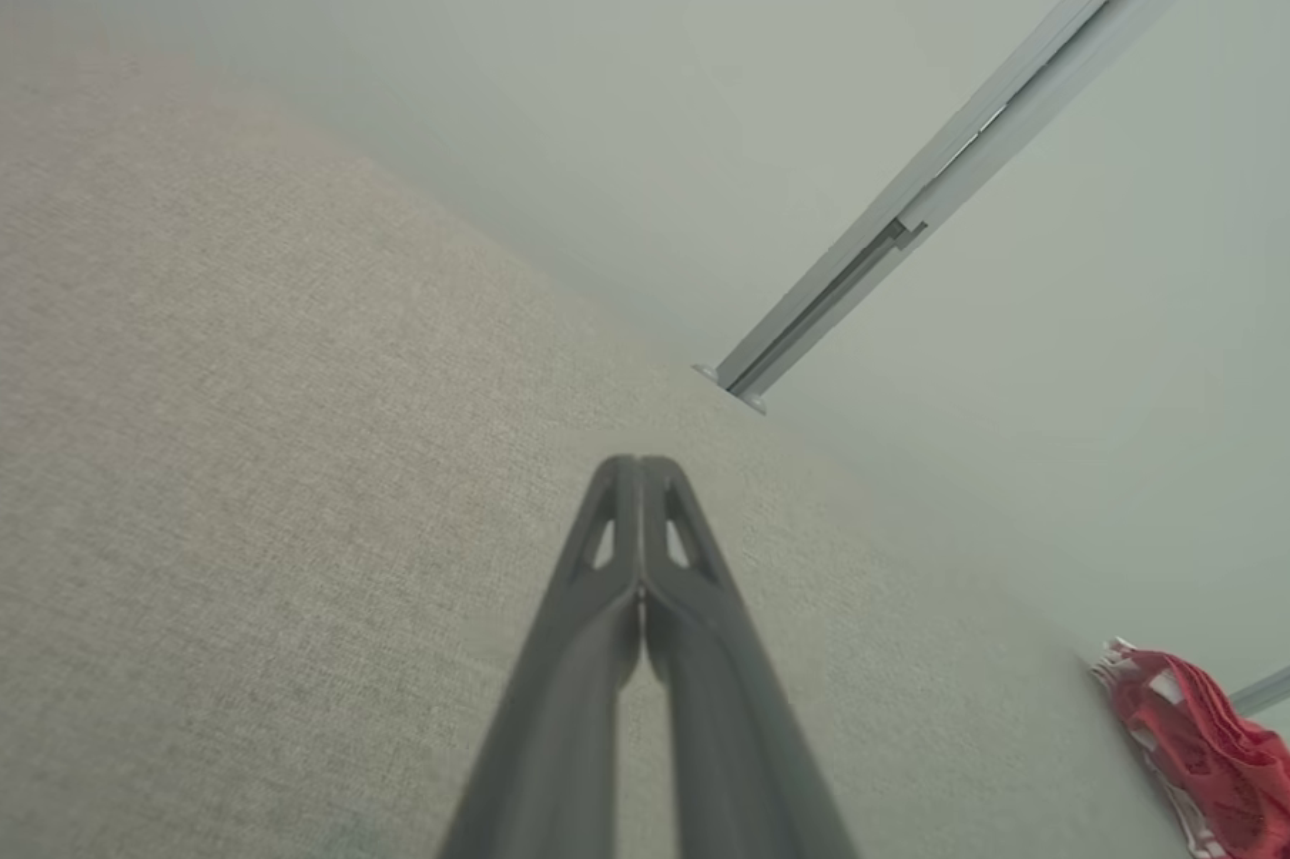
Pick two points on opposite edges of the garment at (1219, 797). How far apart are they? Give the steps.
Real size ≈ 8.4 cm
Endpoints: (1183, 829), (1285, 742)
Apparent size = √((1285 − 1183)² + (829 − 742)²) = 134 px
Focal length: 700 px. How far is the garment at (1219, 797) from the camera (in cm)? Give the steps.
Depth = focal length × real size ÷ apparent size = 700 × 8.4 ÷ 134 = 43.9 cm
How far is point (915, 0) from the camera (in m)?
0.589
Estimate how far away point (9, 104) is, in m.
0.242
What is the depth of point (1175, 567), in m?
0.944
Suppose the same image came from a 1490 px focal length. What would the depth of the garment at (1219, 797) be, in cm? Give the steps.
Depth = focal length × real size ÷ apparent size = 1490 × 8.4 ÷ 134 = 93.4 cm
